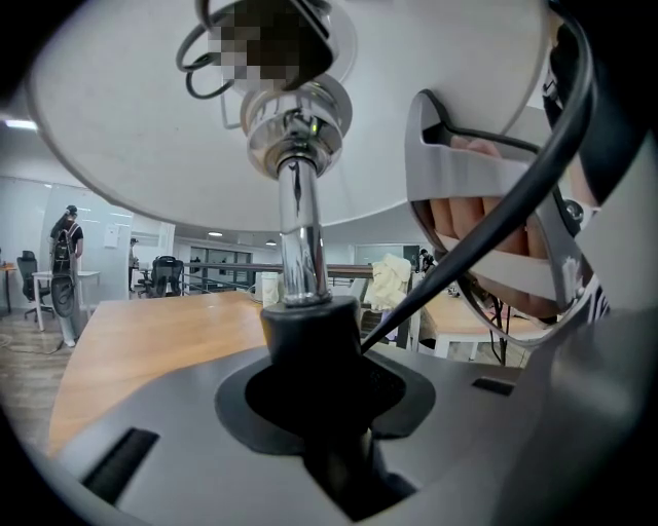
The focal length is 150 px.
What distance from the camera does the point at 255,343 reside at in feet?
1.266
